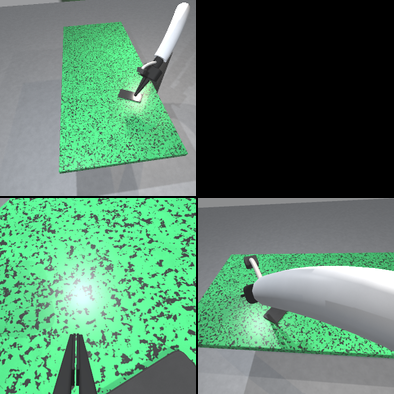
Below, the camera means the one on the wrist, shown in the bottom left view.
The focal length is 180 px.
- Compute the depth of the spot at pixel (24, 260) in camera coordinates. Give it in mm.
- The spot at pixel (24, 260) sits about 295 millimeters away.
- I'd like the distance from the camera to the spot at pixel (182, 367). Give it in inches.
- Somewhere near 9 inches.
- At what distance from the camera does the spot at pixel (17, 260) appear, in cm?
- It's 30 centimeters away.
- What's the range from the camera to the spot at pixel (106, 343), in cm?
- 24 centimeters from the camera.
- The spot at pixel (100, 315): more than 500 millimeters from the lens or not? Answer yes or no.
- no
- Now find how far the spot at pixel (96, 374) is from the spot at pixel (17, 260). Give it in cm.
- It's about 22 centimeters.
